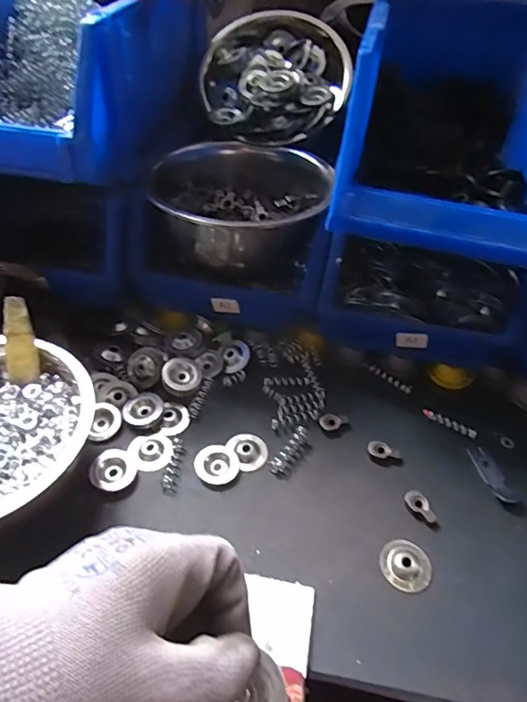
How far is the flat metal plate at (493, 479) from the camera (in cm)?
45.8
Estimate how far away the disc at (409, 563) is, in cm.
39.7
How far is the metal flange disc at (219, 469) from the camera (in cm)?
45.4
